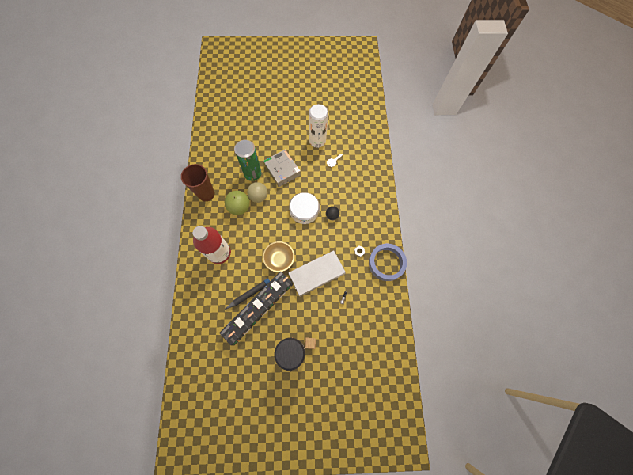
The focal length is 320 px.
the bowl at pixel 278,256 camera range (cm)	87.0
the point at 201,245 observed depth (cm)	74.0
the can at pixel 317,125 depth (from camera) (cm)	88.3
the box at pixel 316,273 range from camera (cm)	83.7
